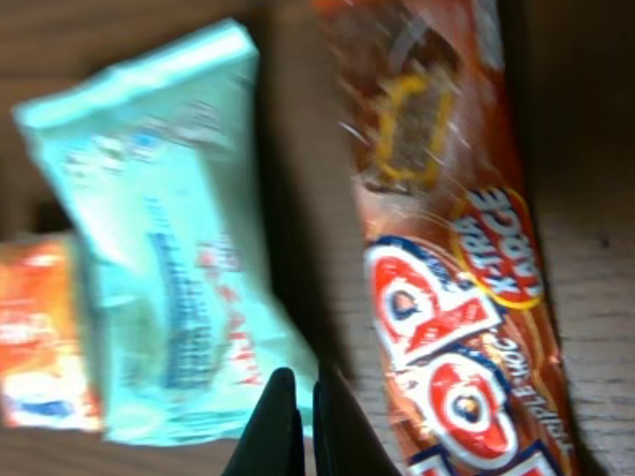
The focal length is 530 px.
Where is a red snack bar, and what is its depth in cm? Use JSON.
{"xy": [407, 2], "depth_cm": 10.7}
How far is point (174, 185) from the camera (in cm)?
14.8
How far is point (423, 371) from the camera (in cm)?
11.6
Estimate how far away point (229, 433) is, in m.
0.166
